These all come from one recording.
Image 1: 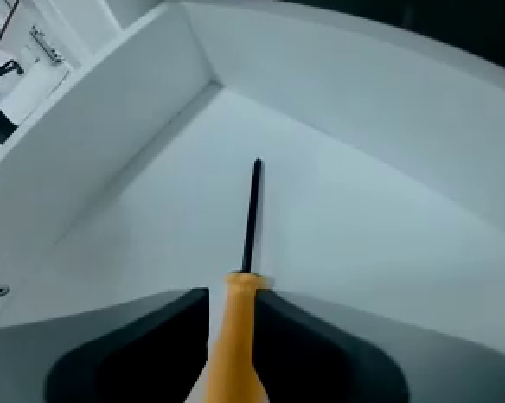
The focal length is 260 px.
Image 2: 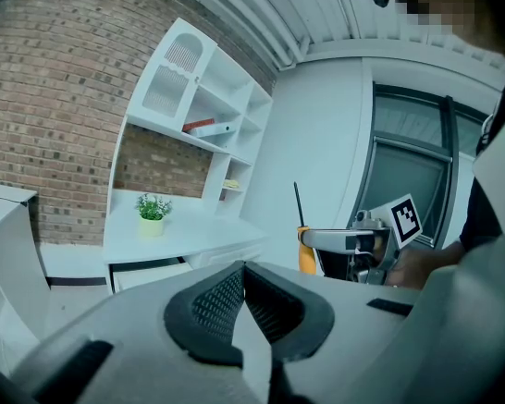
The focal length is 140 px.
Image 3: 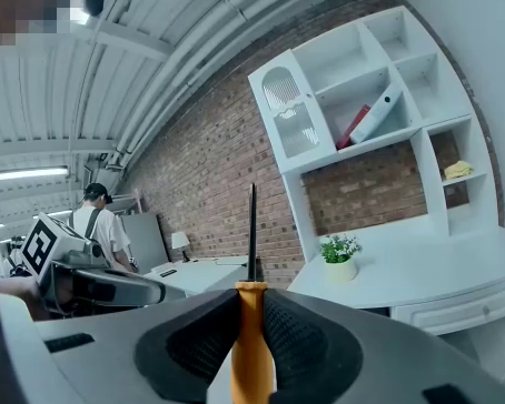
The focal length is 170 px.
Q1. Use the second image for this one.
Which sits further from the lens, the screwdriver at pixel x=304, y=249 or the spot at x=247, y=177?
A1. spot at x=247, y=177

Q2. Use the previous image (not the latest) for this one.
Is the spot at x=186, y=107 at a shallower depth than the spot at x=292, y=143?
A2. yes

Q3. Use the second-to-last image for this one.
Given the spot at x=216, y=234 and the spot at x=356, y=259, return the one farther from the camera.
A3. spot at x=216, y=234

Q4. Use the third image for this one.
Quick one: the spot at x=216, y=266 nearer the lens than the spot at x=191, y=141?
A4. yes

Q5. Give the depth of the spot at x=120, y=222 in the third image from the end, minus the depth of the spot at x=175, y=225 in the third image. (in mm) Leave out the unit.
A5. -1922

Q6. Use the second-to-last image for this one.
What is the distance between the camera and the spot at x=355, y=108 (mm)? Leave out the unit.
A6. 954

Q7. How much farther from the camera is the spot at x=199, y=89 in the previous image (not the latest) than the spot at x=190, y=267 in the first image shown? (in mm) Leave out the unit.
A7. 526

